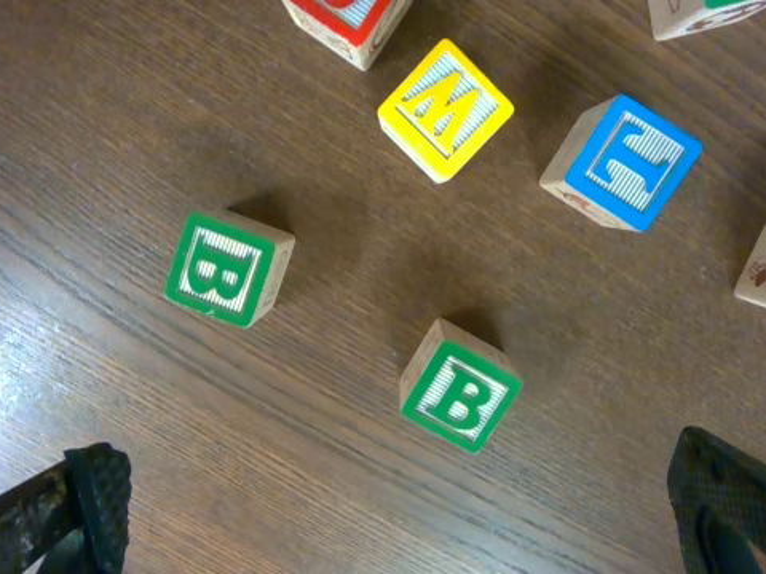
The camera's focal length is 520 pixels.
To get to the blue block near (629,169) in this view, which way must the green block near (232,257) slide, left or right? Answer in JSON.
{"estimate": "right"}
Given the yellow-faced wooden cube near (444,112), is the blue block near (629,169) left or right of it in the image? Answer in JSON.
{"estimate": "right"}
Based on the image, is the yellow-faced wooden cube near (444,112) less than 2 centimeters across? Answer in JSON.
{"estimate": false}
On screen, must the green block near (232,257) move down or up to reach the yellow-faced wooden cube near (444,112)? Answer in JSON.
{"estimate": "up"}
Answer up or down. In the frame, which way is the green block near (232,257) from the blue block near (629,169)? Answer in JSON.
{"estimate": "down"}
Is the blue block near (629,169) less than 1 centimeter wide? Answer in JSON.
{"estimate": false}
